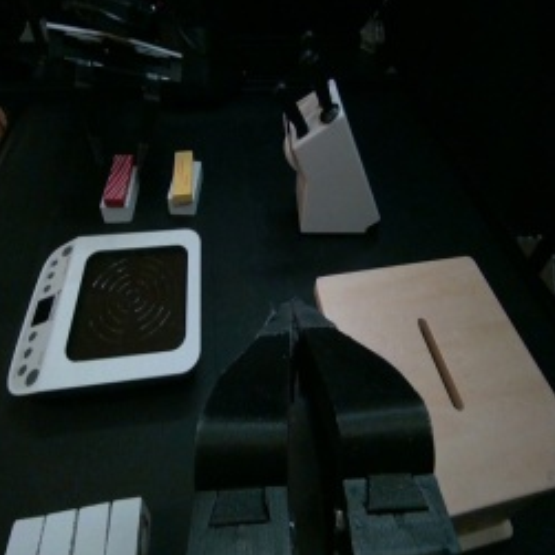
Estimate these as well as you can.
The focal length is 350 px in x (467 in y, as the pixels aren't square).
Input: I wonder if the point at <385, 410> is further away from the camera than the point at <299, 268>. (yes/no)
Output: No.
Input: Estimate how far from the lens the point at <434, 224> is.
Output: 50.1 centimeters.
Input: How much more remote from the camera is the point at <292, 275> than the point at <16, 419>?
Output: 11.6 centimeters.
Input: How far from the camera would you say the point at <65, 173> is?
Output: 51.9 centimeters.
